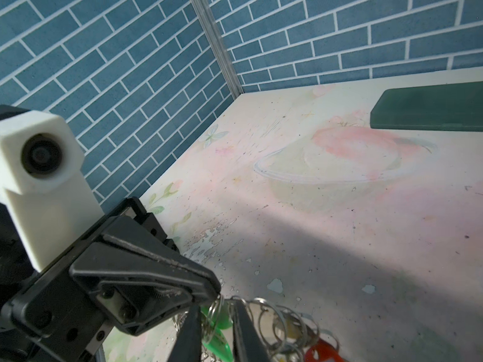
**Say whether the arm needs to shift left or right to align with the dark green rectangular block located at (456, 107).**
Right.

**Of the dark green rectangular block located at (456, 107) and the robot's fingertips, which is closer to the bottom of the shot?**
The robot's fingertips.

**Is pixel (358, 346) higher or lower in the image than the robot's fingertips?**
Lower.

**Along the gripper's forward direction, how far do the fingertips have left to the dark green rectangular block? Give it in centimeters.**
23.9 centimeters.

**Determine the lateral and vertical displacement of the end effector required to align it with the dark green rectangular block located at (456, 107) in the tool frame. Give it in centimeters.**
33.4 centimeters right; 5.9 centimeters up.

